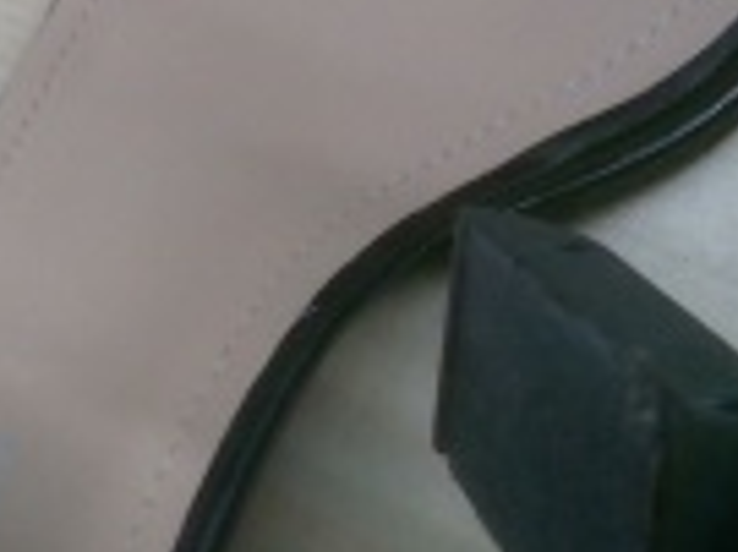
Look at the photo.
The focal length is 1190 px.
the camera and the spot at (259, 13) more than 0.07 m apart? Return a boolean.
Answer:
true
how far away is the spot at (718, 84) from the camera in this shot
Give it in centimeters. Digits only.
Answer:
15
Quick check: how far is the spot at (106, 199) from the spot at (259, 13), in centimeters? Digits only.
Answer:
3
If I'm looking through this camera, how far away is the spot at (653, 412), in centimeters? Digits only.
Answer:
8
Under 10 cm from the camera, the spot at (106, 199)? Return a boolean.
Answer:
false
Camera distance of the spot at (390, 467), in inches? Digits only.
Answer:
6
